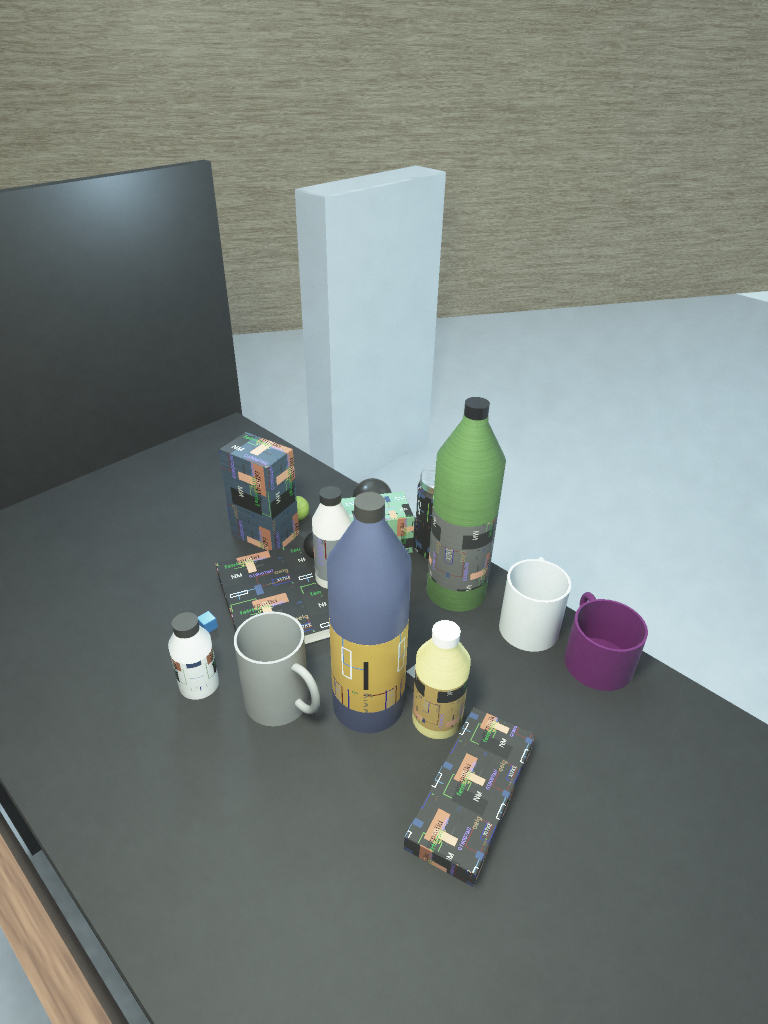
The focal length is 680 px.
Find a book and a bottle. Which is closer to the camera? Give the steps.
Book: at (275, 590), depth ~ 96.7 cm
Bottle: at (465, 511), depth ~ 86.0 cm
Compare the depths: 86.0 < 96.7
Closer: bottle
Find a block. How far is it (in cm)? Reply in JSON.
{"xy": [208, 621], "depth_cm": 91.9}
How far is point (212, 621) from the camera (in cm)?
92.2
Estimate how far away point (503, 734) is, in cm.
77.7
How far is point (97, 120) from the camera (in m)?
3.17
